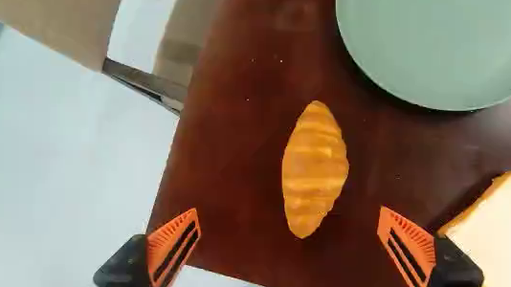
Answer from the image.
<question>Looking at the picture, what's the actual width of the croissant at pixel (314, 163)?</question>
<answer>2.5 in</answer>
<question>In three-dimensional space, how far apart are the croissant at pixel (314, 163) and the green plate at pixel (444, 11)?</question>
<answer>9.6 in</answer>
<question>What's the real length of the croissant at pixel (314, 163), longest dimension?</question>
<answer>5.2 in</answer>
